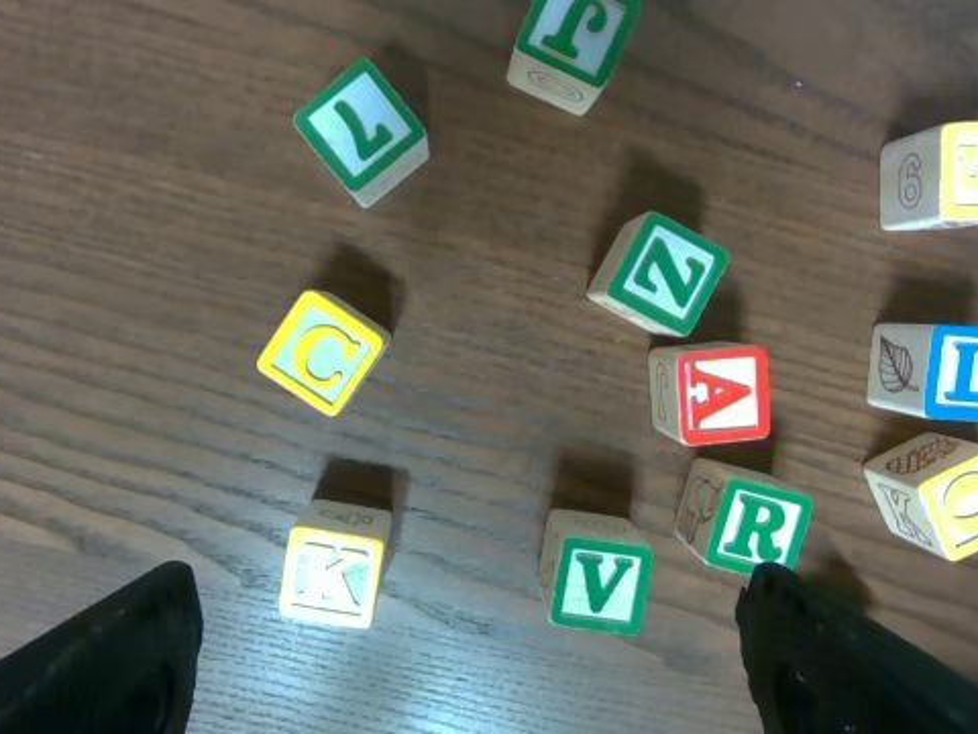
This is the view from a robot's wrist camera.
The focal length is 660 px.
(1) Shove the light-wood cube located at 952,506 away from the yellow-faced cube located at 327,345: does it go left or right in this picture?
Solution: right
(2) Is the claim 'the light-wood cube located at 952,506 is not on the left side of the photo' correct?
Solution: yes
